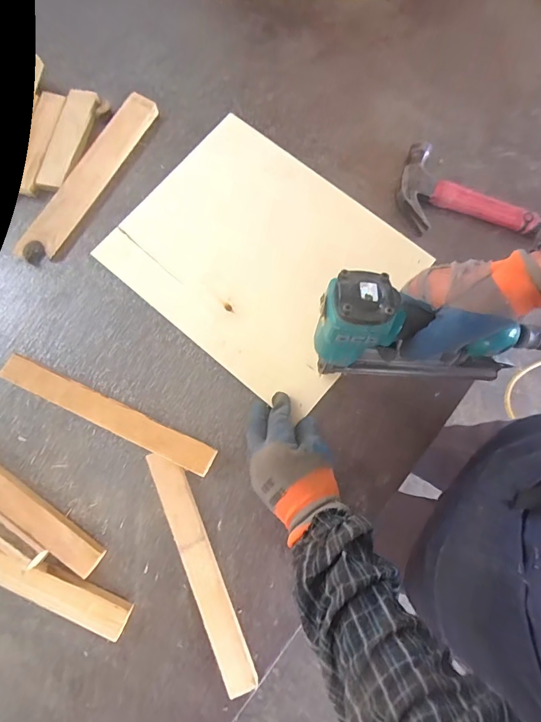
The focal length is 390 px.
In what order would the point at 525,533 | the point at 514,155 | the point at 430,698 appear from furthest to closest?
the point at 514,155 → the point at 525,533 → the point at 430,698

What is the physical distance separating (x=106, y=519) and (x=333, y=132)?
0.618 meters

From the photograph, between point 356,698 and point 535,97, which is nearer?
point 356,698

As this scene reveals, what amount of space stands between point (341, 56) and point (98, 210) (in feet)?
1.505

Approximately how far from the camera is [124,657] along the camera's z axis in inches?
18.12

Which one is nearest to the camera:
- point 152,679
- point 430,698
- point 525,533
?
point 430,698

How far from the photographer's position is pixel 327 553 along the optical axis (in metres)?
0.361

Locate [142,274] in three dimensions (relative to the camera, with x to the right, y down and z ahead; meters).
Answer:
(-0.172, -0.117, 0.531)

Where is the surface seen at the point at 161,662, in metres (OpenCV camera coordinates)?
(-0.128, 0.353, 0.461)

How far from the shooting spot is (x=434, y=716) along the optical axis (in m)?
0.264

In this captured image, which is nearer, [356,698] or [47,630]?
[356,698]

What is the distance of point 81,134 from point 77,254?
0.188 metres

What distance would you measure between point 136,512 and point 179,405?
0.138 meters

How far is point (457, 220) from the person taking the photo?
554 mm

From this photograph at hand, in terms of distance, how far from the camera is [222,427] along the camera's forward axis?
0.503 m

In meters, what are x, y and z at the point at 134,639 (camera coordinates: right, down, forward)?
(-0.160, 0.329, 0.463)

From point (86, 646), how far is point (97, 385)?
30.5 centimetres

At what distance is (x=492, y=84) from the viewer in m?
0.600

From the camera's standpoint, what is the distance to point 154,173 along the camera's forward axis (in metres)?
0.564

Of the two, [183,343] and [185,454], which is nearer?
[185,454]

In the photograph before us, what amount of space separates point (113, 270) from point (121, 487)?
11.27 inches

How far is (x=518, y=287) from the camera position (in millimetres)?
330

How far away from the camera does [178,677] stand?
46.0cm
